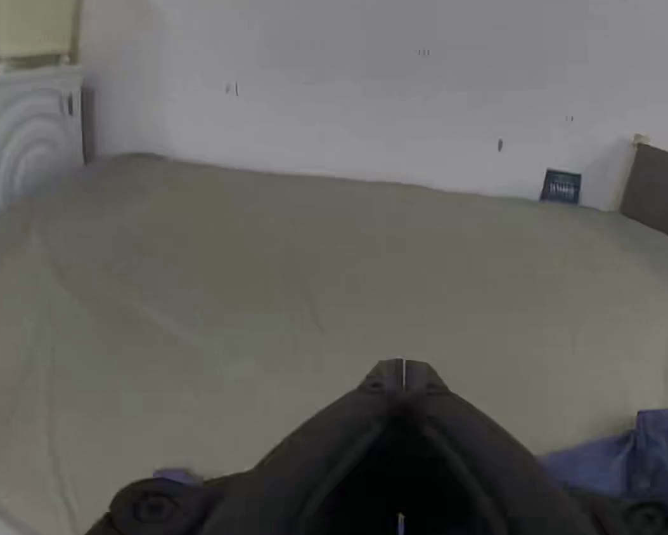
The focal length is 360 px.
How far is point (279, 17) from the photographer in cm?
98.8

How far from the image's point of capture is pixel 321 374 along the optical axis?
418mm

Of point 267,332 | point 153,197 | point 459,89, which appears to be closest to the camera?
point 267,332

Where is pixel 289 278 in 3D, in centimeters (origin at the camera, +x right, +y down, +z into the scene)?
(-7.3, 1.9, 58.8)

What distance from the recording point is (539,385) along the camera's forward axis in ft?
1.31

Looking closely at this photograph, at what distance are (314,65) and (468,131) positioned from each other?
1.911ft

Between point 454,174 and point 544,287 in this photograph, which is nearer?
point 544,287

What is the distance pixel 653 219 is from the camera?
910 mm

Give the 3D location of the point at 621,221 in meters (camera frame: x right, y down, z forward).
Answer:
(1.023, -0.137, 0.999)

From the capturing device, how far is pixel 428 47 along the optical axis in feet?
3.29

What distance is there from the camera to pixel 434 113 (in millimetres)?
1109

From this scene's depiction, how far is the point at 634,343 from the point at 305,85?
115.4cm

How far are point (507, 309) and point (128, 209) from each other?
2.680 feet

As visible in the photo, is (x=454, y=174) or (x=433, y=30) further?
(x=454, y=174)

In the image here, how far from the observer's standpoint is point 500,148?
3.764 ft

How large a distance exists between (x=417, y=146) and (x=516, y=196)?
442 millimetres

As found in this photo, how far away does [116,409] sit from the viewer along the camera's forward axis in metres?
0.34

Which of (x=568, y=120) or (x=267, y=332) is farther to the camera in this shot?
(x=568, y=120)

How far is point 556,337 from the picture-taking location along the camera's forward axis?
0.48 metres

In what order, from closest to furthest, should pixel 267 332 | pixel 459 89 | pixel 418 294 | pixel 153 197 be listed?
pixel 267 332 < pixel 418 294 < pixel 153 197 < pixel 459 89

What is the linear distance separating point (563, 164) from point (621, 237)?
0.43 metres

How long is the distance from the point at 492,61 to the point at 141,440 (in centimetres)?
132.6

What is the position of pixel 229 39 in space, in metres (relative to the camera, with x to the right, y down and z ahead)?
(-0.389, -0.743, 1.032)
